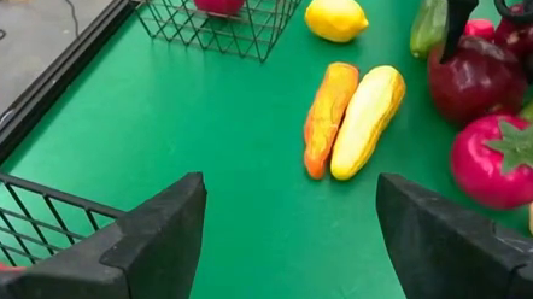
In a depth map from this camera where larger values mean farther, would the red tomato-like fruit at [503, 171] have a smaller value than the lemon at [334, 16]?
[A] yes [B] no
A
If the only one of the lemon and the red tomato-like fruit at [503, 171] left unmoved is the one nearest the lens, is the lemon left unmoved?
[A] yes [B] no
B
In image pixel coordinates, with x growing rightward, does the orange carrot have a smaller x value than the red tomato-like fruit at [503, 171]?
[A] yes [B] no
A
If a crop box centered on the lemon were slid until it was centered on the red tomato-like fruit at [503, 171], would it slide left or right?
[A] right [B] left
A
